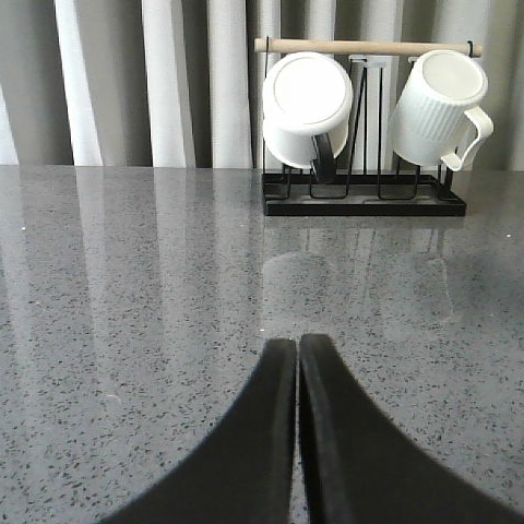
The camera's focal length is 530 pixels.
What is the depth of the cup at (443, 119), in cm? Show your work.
True size ~ 11.7 cm
Endpoints: (423, 166), (470, 59)
Apparent size = sqrt((470 - 423)**2 + (166 - 59)**2) = 117 px
Distance from the camera = focal length * true size / apparent size = 530 * 11.7 / 117 = 53.0 cm
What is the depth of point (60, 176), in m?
0.682
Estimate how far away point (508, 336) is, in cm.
36.3
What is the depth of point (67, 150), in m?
0.771
